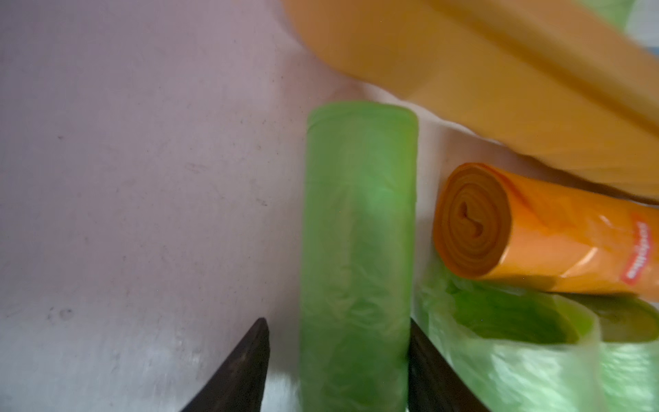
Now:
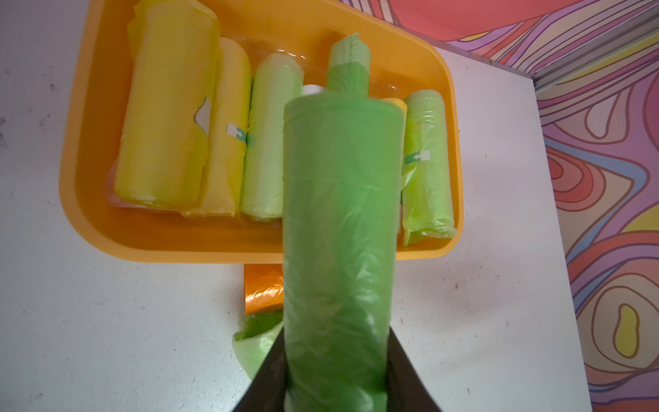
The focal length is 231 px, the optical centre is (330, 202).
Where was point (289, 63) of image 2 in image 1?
out of view
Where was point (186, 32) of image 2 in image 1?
out of view
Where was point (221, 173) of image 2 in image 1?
out of view
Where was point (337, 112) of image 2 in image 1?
moved
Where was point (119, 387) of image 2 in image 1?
[202, 341]
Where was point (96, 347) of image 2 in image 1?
[174, 252]
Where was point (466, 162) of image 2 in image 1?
out of view
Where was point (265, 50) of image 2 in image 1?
out of view
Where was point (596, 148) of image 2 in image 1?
out of view
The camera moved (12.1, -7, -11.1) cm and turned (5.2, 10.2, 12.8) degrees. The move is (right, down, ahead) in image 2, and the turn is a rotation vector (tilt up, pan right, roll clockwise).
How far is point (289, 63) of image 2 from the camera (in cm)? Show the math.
Same point in image 1: out of view, so can't triangulate
Estimated depth: about 22.5 cm
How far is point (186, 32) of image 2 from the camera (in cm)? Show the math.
Same point in image 1: out of view, so can't triangulate
Estimated depth: about 16.0 cm
